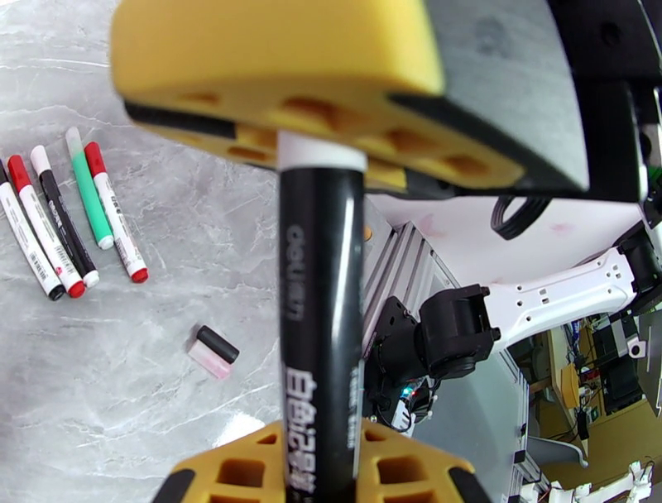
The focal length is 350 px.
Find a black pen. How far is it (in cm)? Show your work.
Location: (321, 313)
Edge pixels: (279, 317), (362, 317)
Apparent size = 362 − 279 = 83 px
True size ≈ 1.3 cm
Depth = focal length × true size / apparent size = 350 × 1.3 / 83 = 5.5 cm
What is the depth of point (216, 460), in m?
0.07
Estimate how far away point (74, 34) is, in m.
0.28
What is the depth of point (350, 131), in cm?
4.3
